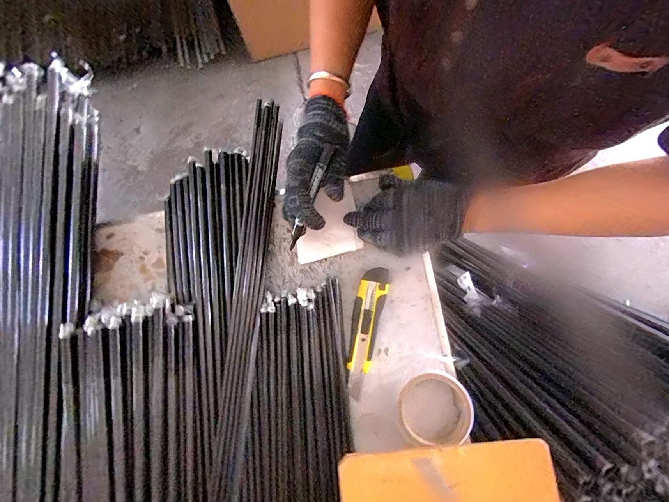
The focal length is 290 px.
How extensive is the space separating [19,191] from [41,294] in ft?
0.499

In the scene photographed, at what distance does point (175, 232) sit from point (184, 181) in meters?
0.076

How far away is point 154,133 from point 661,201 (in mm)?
1715

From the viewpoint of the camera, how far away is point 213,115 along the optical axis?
1.378m

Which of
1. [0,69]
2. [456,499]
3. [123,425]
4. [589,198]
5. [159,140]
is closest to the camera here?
[456,499]

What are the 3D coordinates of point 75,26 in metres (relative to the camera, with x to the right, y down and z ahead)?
(-1.040, -0.899, 1.144)

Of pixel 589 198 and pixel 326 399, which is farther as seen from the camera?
pixel 326 399

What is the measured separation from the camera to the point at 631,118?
0.936ft

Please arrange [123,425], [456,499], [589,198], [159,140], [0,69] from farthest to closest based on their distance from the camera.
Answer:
[159,140] > [0,69] > [123,425] > [589,198] > [456,499]

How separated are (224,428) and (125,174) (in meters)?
1.433

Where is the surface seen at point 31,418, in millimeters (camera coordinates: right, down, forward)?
(-381, 211, 359)

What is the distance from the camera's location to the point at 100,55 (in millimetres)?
1244

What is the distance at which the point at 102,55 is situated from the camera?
125.0 centimetres

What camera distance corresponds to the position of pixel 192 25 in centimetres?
123.3

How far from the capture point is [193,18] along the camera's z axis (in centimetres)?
122.3

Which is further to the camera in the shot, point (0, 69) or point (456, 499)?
point (0, 69)

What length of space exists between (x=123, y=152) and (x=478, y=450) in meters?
1.674

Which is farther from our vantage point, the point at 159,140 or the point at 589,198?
the point at 159,140

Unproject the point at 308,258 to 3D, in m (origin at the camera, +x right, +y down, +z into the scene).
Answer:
(-0.037, 0.011, 0.402)

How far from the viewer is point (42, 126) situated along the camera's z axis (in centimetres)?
40.2

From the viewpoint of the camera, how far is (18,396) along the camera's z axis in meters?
0.363

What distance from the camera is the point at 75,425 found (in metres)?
0.352

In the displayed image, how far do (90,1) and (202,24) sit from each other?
40.1 centimetres
